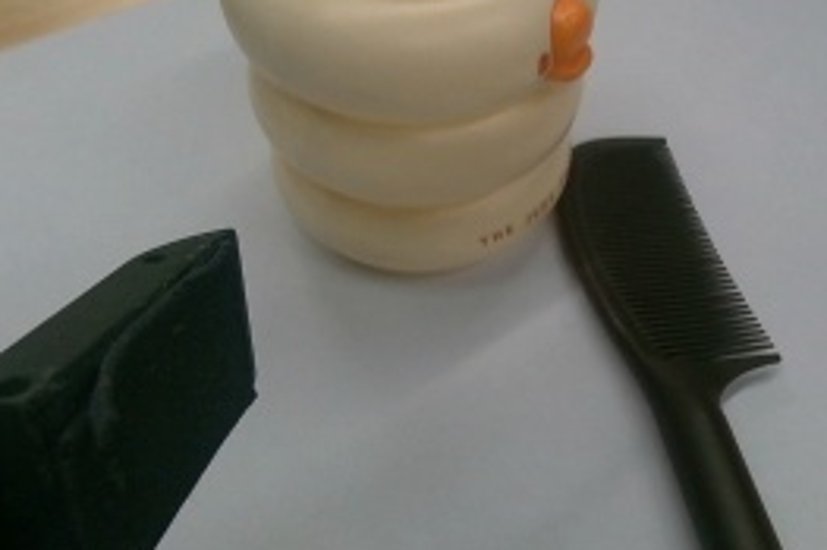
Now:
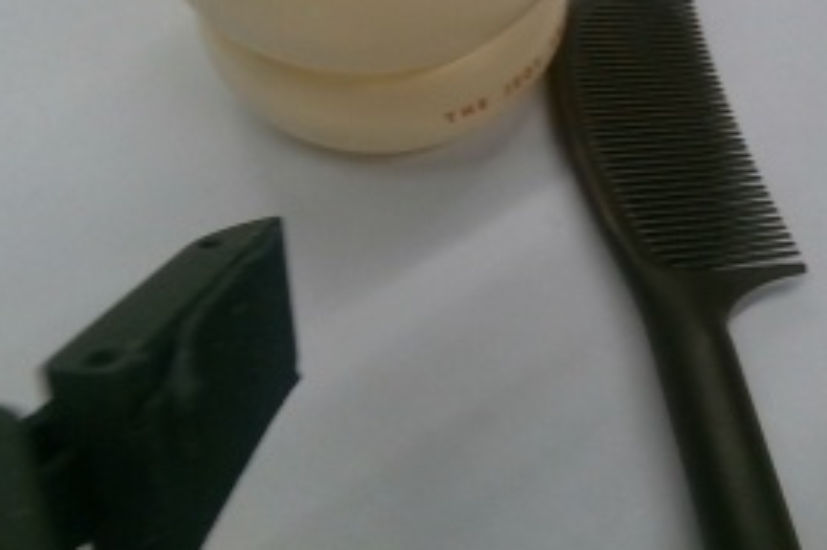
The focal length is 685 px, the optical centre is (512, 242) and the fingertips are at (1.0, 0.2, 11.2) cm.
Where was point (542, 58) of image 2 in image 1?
[554, 194]
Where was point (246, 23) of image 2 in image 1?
[316, 160]
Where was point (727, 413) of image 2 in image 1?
[725, 473]
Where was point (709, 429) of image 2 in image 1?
[713, 490]
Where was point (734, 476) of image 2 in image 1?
[738, 528]
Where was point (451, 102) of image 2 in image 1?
[484, 228]
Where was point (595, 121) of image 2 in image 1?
[598, 239]
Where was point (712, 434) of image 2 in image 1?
[716, 494]
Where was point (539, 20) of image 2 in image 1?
[551, 167]
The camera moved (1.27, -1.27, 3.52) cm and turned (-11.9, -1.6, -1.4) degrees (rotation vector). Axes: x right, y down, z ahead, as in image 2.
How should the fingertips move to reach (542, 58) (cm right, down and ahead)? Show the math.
Same point in image 1: (554, 194)
Lens distortion: small
Corrected for the turn = (554, 194) rotated by (11.9, 1.6, 1.4) degrees = (578, 48)
Shift in x = 578 - 542 = 36 px
Pixels from centre = 578 - 512 = 66 px
Depth = (focal length · move right - pixels from centre · move ahead) / shift = (685 · 1.27 - 66 · 3.52) / 36 = (869.95 - 232.32) / 36 = 637.63 / 36 = 17.7 cm
Right of the camera = (x - centre x) · depth / focal length = (542 - 512) · 17.7 / 685 = 0.8 cm
Down from the camera = (y - centre y) · depth / focal length = (58 - 242) · 17.7 / 685 = -4.8 cm
Offset = (right, down, depth) - fingertips = (0.8, -4.8, 17.7) - (1.0, 0.2, 11.2) = (-0.2, -5.0, 6.5) cm
Between the fingers? no
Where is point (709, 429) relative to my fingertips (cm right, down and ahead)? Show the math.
Same point in image 1: (713, 490)
Lens distortion: small
Corrected for the turn = (713, 490) rotated by (11.9, 1.6, 1.4) degrees = (719, 344)
Shift in y = 344 - 429 = -85 px
Pixels from centre = 344 - 242 = 102 px
Depth = (focal length · move down - pixels from centre · move ahead) / shift = (685 · (-1.27) - 102 · 3.52) / (-85) = (-869.95 - 359.04) / (-85) = -1228.99 / (-85) = 14.5 cm
Right of the camera = (x - centre x) · depth / focal length = (709 - 512) · 14.5 / 685 = 4.2 cm
Down from the camera = (y - centre y) · depth / focal length = (429 - 242) · 14.5 / 685 = 4.0 cm
Offset = (right, down, depth) - fingertips = (4.2, 4.0, 14.5) - (1.0, 0.2, 11.2) = (3.2, 3.8, 3.3) cm
Between the fingers? no
